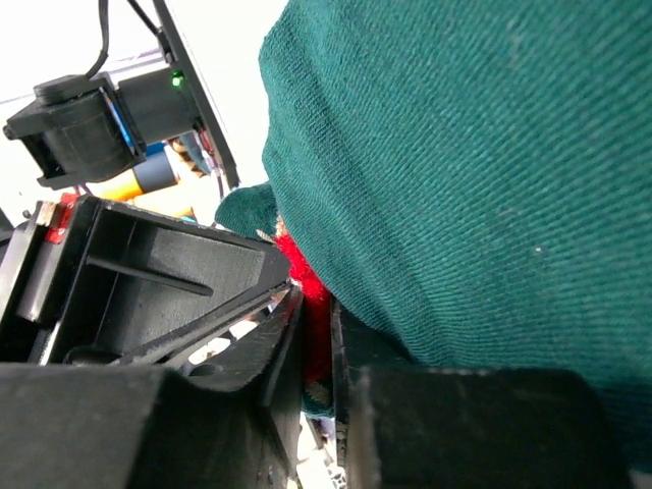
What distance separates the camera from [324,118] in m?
0.09

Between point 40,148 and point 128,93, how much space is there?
0.09 metres

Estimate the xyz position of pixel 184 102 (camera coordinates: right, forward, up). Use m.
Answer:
(-0.141, 0.375, 0.132)

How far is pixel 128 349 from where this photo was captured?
152 mm

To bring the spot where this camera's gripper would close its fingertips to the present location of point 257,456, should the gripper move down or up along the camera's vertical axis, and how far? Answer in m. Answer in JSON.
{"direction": "down", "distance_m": 0.023}

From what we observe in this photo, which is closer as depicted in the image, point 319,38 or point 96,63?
point 319,38

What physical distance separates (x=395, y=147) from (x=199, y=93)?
338 millimetres

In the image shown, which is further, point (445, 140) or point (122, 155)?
point (122, 155)

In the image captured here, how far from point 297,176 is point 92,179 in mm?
321

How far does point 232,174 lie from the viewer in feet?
1.27

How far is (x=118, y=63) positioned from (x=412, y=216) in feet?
2.48

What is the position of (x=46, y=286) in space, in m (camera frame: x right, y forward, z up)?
(-0.101, 0.139, -0.016)

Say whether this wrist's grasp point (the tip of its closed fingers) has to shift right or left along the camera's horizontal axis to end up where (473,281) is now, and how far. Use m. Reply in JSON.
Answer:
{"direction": "right", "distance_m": 0.030}

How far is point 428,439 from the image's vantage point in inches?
1.22

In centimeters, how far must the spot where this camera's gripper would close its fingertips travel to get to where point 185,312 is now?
5.1

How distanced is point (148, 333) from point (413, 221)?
11.9cm

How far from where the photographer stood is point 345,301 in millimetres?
115

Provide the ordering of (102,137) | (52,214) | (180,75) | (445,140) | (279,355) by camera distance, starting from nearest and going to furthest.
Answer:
(445,140)
(279,355)
(52,214)
(102,137)
(180,75)

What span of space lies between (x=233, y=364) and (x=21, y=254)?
0.11m

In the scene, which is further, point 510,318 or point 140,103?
point 140,103

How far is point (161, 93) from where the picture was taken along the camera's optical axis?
14.44 inches

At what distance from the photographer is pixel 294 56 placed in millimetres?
94

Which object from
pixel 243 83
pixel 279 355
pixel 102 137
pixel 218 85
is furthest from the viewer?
pixel 102 137

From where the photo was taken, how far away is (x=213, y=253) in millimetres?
152

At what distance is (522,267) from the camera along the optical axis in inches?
2.38

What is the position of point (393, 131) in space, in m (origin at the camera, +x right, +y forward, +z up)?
(0.011, 0.076, 0.021)

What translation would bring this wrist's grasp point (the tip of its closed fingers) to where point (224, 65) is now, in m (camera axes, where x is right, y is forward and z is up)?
(-0.062, 0.095, 0.127)
